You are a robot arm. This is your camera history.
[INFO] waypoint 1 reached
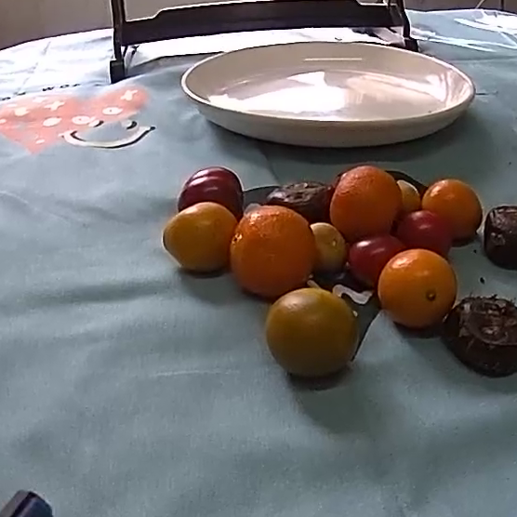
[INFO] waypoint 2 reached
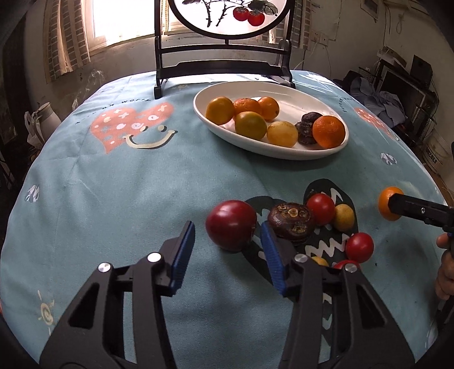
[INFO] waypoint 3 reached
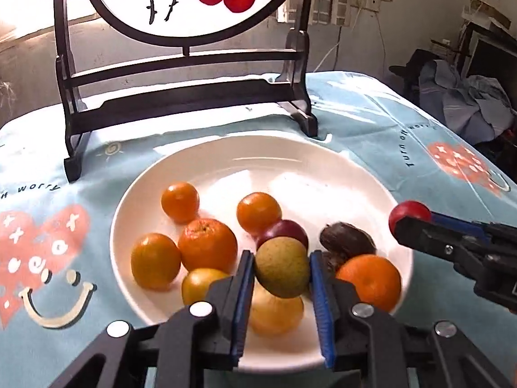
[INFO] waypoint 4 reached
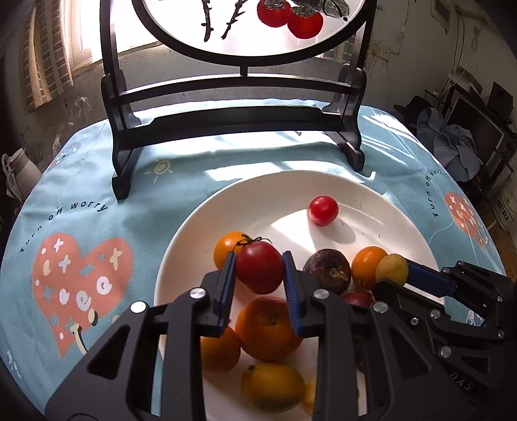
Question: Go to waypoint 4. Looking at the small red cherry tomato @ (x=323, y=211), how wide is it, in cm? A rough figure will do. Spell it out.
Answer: Three centimetres

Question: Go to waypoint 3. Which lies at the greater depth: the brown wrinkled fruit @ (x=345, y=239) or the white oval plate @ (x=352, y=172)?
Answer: The white oval plate

